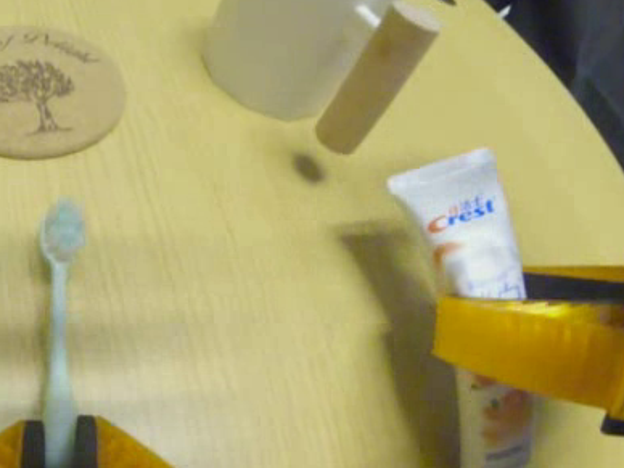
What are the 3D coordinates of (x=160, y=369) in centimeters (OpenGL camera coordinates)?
(-5.1, -5.4, -17.0)

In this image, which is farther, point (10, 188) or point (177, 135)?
point (177, 135)

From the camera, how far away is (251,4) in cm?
23.6

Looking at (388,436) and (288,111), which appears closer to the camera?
(388,436)

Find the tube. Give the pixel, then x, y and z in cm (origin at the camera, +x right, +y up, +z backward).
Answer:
(460, 242), at (6.2, -0.4, -20.3)

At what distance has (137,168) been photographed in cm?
20.8

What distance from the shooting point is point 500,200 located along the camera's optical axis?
211mm

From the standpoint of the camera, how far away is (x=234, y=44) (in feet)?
0.826

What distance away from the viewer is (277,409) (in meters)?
0.188

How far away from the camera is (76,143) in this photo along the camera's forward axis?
0.197 metres

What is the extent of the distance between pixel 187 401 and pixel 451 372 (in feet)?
0.468

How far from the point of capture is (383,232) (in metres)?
0.268

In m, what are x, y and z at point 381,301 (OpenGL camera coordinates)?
(0.035, -0.035, -0.244)

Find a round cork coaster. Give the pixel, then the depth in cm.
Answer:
(26, 92), 20.1 cm

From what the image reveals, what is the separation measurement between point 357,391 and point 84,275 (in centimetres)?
12.7

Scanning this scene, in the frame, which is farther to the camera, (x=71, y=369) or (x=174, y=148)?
(x=174, y=148)

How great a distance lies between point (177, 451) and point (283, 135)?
0.589ft

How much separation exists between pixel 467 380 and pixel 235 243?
118mm

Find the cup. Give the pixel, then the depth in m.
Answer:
(293, 15), 0.235 m

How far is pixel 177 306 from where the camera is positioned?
0.608 feet
